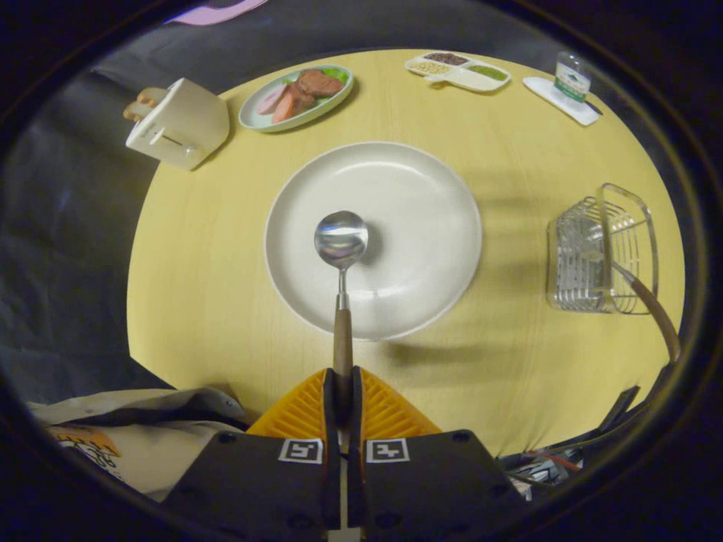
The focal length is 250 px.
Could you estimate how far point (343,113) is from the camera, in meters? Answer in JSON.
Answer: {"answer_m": 0.29}
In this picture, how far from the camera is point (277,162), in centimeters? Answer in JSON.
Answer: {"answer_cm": 30}
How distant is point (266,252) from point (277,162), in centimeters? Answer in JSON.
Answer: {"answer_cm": 17}
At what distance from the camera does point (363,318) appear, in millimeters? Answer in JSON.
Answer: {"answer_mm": 231}
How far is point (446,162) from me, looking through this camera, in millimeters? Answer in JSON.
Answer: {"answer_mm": 241}
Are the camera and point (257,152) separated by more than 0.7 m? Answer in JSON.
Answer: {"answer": false}
